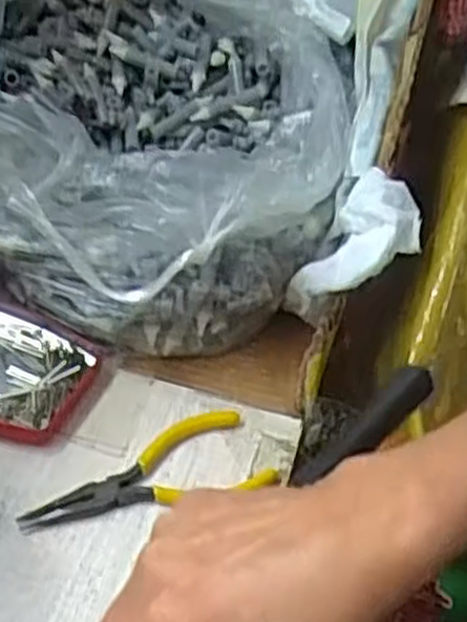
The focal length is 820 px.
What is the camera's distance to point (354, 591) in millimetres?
246

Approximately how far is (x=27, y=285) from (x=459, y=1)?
0.959ft

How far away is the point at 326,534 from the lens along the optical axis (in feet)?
0.83

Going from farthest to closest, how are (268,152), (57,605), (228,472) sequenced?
(268,152), (228,472), (57,605)

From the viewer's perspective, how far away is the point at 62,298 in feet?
1.49

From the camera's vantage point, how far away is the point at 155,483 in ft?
1.34

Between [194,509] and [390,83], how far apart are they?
310 millimetres

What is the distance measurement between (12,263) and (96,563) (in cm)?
17.6

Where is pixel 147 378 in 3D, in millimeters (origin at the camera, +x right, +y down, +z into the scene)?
(-49, 38, 467)

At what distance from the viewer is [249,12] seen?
21.75 inches

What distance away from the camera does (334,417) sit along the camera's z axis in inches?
20.86

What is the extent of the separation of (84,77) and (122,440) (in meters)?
0.27

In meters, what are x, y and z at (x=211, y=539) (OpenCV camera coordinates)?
(-0.007, 0.073, 0.260)

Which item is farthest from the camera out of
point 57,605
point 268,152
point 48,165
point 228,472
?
point 268,152

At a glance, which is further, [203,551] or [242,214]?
[242,214]

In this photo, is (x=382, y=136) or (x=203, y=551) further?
(x=382, y=136)

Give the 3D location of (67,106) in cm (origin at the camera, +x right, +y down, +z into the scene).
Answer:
(-10.9, -13.3, 54.5)

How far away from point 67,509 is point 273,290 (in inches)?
6.87

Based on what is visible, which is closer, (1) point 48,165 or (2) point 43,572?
(2) point 43,572

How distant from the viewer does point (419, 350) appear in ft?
1.54

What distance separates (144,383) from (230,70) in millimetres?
241

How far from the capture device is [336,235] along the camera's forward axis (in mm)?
489

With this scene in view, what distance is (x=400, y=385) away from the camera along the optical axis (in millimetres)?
346
